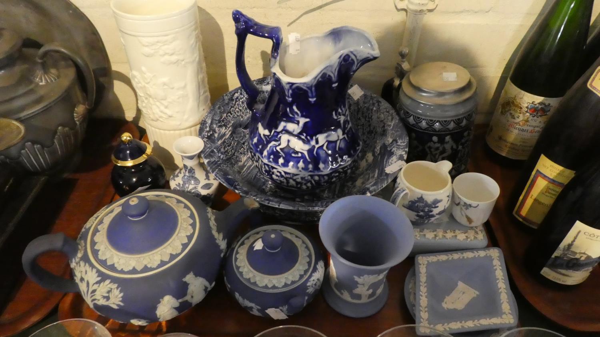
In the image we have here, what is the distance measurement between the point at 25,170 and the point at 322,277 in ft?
1.68

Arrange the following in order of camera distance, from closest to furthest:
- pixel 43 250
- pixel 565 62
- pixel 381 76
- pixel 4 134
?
pixel 43 250 < pixel 4 134 < pixel 565 62 < pixel 381 76

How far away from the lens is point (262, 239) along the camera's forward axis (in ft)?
1.61

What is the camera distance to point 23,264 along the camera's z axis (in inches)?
18.0

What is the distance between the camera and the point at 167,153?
74 centimetres

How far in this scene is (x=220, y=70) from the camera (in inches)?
31.7

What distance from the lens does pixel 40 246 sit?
46 centimetres

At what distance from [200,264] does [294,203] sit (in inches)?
5.9

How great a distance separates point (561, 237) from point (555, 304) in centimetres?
11

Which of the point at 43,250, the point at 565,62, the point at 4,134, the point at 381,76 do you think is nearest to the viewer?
the point at 43,250

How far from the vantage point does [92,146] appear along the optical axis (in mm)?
805

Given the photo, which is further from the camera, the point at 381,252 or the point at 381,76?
the point at 381,76

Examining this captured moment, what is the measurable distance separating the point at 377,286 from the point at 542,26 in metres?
0.54

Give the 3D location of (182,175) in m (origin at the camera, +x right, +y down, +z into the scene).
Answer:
(-0.19, 0.01, 0.64)

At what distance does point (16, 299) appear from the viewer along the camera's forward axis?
56 cm

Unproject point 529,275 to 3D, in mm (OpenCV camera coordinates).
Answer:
(349, 163, 593)

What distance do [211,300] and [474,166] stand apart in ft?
1.80

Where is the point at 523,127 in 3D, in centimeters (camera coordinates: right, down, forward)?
(40, -7, 70)

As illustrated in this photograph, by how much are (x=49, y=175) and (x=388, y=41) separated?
0.67 m

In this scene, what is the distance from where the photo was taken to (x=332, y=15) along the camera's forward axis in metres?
0.72

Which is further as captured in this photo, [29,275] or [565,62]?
[565,62]

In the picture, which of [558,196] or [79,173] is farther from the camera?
[79,173]

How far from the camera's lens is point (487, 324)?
0.50m
